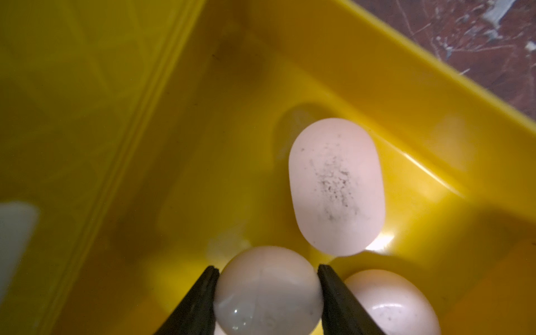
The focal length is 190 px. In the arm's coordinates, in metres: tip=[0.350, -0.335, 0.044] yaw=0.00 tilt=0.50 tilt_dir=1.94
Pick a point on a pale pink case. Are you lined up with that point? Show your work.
Pale pink case: pixel (268, 293)
Going straight down, the gripper lands at: (267, 272)
Error right in the picture ≈ 0.005 m
Error up in the picture ≈ 0.004 m
Picture right, in the arm's axes = (cos(yaw), sin(yaw)) = (cos(0.00), sin(0.00)) = (1.000, 0.000)
Picture up, in the arm's axes = (-sin(yaw), cos(yaw)) = (0.000, 1.000)
Move = error right · picture right + error up · picture up = 0.005 · (1.000, 0.000) + 0.004 · (0.000, 1.000) = (0.005, 0.004) m
New position = tip + move = (0.350, -0.335) + (0.005, 0.004) = (0.355, -0.331) m
Distance to move = √(0.005² + 0.004²) = 0.006 m
Lined up (within 0.02 m)? 0.006 < 0.02, so yes
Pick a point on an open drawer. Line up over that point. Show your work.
Open drawer: pixel (377, 86)
Going straight down, the gripper lands at: (267, 272)
Error right in the picture ≈ 0.046 m
Error up in the picture ≈ 0.080 m
Picture right, in the arm's axes = (cos(yaw), sin(yaw)) = (cos(0.00), sin(0.00)) = (1.000, 0.000)
Picture up, in the arm's axes = (-sin(yaw), cos(yaw)) = (0.000, 1.000)
Move = error right · picture right + error up · picture up = 0.046 · (1.000, 0.000) + 0.080 · (0.000, 1.000) = (0.046, 0.080) m
New position = tip + move = (0.350, -0.335) + (0.046, 0.080) = (0.396, -0.255) m
Distance to move = √(0.046² + 0.080²) = 0.092 m
Already lined up (within 0.02 m)? 0.092 ≥ 0.02, so no
